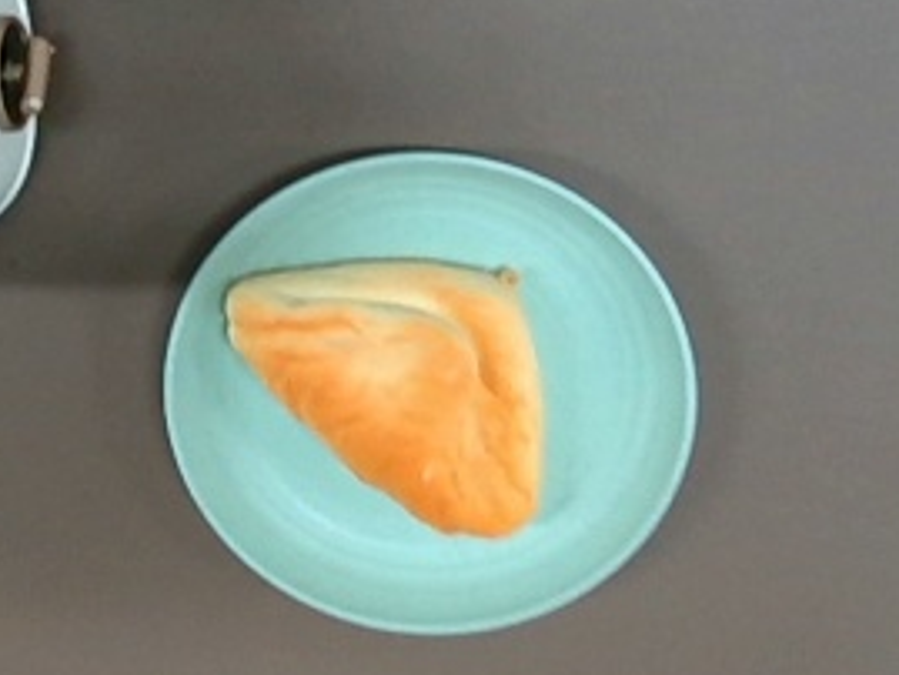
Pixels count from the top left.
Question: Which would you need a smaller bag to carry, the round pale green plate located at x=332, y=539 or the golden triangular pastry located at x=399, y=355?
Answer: the golden triangular pastry

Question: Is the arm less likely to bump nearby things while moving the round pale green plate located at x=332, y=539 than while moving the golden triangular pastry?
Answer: no

